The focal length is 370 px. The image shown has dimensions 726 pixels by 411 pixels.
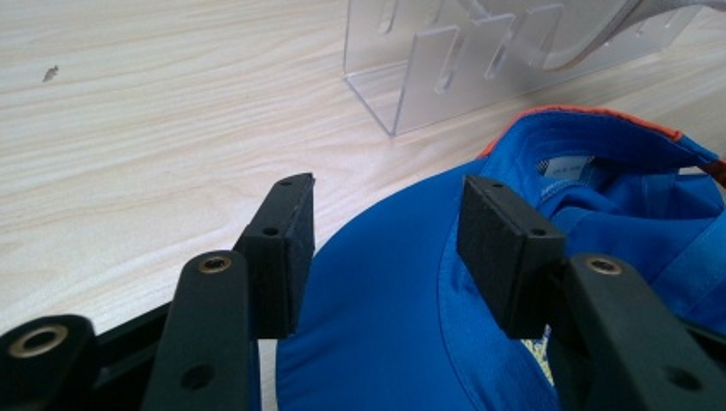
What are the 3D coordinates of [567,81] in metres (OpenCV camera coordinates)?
(0.160, -0.097, 0.289)

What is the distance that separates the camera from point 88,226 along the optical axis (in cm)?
17.1

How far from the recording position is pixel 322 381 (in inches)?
5.02

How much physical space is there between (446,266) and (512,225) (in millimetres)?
72

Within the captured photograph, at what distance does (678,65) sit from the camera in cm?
32.6

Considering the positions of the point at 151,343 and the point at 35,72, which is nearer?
the point at 151,343

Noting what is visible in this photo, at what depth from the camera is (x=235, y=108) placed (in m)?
0.23

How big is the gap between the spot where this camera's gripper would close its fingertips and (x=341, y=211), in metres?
0.09

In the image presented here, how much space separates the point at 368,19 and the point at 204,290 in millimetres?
214

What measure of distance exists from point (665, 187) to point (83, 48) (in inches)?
13.99

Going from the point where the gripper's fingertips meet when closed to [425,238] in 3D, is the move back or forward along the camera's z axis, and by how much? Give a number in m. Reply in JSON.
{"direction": "forward", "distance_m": 0.042}

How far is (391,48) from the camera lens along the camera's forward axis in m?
0.26

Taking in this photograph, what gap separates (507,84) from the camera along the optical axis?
246 mm

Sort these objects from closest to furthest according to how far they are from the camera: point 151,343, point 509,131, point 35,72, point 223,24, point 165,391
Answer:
point 165,391 < point 151,343 < point 509,131 < point 35,72 < point 223,24

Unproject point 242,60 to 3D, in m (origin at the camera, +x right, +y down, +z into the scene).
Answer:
(-0.084, -0.101, 0.257)

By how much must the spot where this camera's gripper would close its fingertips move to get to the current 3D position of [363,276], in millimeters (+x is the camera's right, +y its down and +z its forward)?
(-4, 31, 30)

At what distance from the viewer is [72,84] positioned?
224mm

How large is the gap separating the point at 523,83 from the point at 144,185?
9.58 inches

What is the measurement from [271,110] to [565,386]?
21.0 centimetres

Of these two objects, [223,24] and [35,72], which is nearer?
[35,72]

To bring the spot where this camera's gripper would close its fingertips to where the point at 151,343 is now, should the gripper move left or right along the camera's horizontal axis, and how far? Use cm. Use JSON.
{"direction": "left", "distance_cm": 4.4}

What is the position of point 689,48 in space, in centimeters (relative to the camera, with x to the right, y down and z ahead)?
(30.6, -14.8, 34.7)

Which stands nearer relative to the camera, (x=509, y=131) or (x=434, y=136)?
(x=509, y=131)

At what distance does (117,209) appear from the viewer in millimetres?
178

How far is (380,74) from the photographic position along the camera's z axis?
0.861 feet

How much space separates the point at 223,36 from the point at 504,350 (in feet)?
0.89

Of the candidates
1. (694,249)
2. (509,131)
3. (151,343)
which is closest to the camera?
(151,343)
